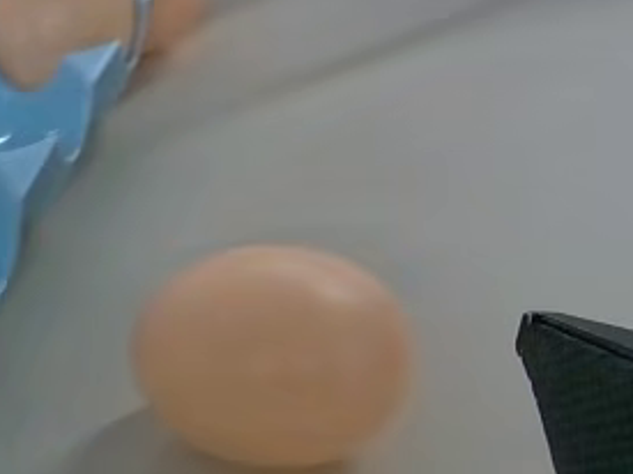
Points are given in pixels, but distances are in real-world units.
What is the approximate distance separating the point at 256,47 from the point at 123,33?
6.3 cm

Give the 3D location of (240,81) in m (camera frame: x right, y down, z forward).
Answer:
(-0.024, -0.048, 0.283)

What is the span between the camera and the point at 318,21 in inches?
11.96

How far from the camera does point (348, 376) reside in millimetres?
154

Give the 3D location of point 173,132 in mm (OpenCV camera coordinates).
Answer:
(-42, -31, 268)

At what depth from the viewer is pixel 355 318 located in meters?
0.153

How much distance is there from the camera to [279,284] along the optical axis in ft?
0.509

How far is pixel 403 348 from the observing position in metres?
0.159

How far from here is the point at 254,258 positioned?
159 millimetres

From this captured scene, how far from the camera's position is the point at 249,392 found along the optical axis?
154 mm

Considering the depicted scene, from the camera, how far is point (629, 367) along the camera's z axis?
86mm

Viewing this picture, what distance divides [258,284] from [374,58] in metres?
0.148

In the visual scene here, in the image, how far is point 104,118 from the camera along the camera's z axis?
0.893 ft

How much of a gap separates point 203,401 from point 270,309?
20 millimetres

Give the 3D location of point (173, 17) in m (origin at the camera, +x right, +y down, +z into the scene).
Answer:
(-0.043, -0.065, 0.269)
